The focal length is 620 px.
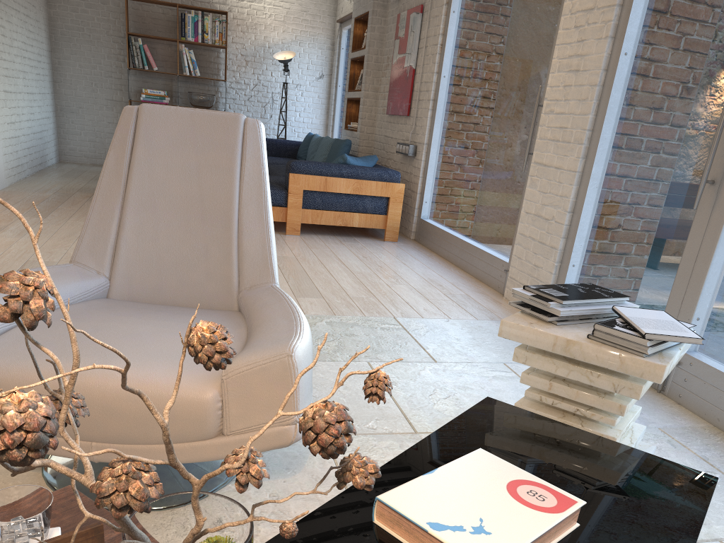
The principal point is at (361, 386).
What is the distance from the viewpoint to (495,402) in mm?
1717

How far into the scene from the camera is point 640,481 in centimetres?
140

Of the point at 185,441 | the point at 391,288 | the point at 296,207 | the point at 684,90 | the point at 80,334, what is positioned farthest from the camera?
the point at 296,207

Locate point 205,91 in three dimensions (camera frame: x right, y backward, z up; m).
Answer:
(-2.31, -9.09, 4.35)

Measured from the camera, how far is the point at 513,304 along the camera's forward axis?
6.71ft

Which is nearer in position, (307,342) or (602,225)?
(307,342)

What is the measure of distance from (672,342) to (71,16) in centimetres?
946

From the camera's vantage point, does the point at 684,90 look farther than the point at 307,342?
Yes

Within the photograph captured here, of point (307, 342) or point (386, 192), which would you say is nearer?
point (307, 342)

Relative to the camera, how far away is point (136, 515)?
0.58 meters

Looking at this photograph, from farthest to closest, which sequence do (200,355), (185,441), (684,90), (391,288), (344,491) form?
1. (391,288)
2. (684,90)
3. (185,441)
4. (344,491)
5. (200,355)

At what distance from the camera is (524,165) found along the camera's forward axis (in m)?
3.98

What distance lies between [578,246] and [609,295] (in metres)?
1.66

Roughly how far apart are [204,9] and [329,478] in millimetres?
8696

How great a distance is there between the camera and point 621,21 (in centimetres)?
318

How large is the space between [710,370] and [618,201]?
1.14 metres

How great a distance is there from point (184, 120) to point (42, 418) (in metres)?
1.91

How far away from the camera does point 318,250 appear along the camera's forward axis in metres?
5.10

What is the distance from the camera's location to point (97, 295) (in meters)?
1.95

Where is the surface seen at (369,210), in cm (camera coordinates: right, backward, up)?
(7, -569, 163)

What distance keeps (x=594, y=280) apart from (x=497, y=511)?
2.72m

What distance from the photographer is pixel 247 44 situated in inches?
353

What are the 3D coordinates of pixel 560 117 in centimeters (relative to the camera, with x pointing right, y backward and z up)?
(117, -364, 159)
